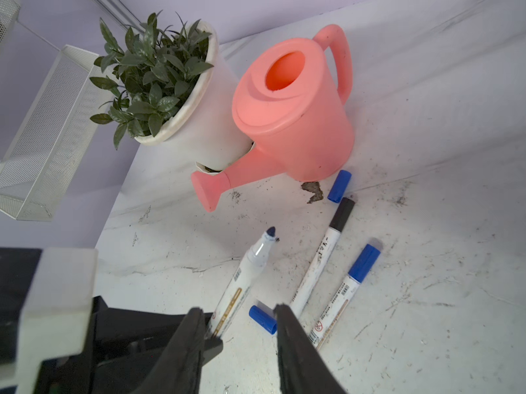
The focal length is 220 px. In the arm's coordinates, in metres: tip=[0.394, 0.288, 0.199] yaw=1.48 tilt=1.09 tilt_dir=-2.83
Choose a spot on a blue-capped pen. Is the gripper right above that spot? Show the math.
Blue-capped pen: at (346, 290)
Where the gripper would land: (336, 314)
Gap right in the picture ≈ 0.014 m
Gap up in the picture ≈ 0.019 m
Picture right, in the arm's axes = (cos(yaw), sin(yaw)) = (cos(1.48), sin(1.48)) = (0.091, 0.996)
Picture up, in the arm's axes = (-sin(yaw), cos(yaw)) = (-0.996, 0.091)
Move = gap right × picture right + gap up × picture up = 0.014 × (0.091, 0.996) + 0.019 × (-0.996, 0.091) = (-0.018, 0.016) m
Goal = tip + move = (0.394, 0.288) + (-0.018, 0.016) = (0.376, 0.304) m
Length of the move = √((-0.018)² + 0.016²) = 0.024 m
Lined up (within 0.02 m)? 0.024 ≥ 0.02, so no
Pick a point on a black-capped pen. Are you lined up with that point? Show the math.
Black-capped pen: at (323, 263)
Where the gripper would land: (336, 314)
Gap right in the picture ≈ -0.004 m
Gap up in the picture ≈ 0.045 m
Picture right, in the arm's axes = (cos(yaw), sin(yaw)) = (cos(1.48), sin(1.48)) = (0.091, 0.996)
Picture up, in the arm's axes = (-sin(yaw), cos(yaw)) = (-0.996, 0.091)
Move = gap right × picture right + gap up × picture up = -0.004 × (0.091, 0.996) + 0.045 × (-0.996, 0.091) = (-0.045, 0.000) m
Goal = tip + move = (0.394, 0.288) + (-0.045, 0.000) = (0.349, 0.288) m
Length of the move = √((-0.045)² + 0.000²) = 0.045 m
Lined up (within 0.02 m)? 0.045 ≥ 0.02, so no
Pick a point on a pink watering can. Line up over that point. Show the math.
Pink watering can: at (294, 109)
Where the gripper would land: (336, 314)
Gap right in the picture ≈ 0.025 m (measured parallel to the ground, though from here the point appears left of the landing spot)
Gap up in the picture ≈ 0.140 m
Picture right, in the arm's axes = (cos(yaw), sin(yaw)) = (cos(1.48), sin(1.48)) = (0.091, 0.996)
Picture up, in the arm's axes = (-sin(yaw), cos(yaw)) = (-0.996, 0.091)
Move = gap right × picture right + gap up × picture up = 0.025 × (0.091, 0.996) + 0.140 × (-0.996, 0.091) = (-0.137, 0.038) m
Goal = tip + move = (0.394, 0.288) + (-0.137, 0.038) = (0.257, 0.326) m
Length of the move = √((-0.137)² + 0.038²) = 0.142 m
Lined up to begin with (within 0.02 m)? 0.142 ≥ 0.02, so no
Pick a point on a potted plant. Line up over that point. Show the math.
Potted plant: at (157, 78)
Where the gripper would land: (336, 314)
Gap right in the picture ≈ -0.092 m
Gap up in the picture ≈ 0.207 m
Picture right, in the arm's axes = (cos(yaw), sin(yaw)) = (cos(1.48), sin(1.48)) = (0.091, 0.996)
Picture up, in the arm's axes = (-sin(yaw), cos(yaw)) = (-0.996, 0.091)
Move = gap right × picture right + gap up × picture up = -0.092 × (0.091, 0.996) + 0.207 × (-0.996, 0.091) = (-0.215, -0.073) m
Goal = tip + move = (0.394, 0.288) + (-0.215, -0.073) = (0.179, 0.215) m
Length of the move = √((-0.215)² + (-0.073)²) = 0.227 m
Lined up to begin with (within 0.02 m)? 0.227 ≥ 0.02, so no
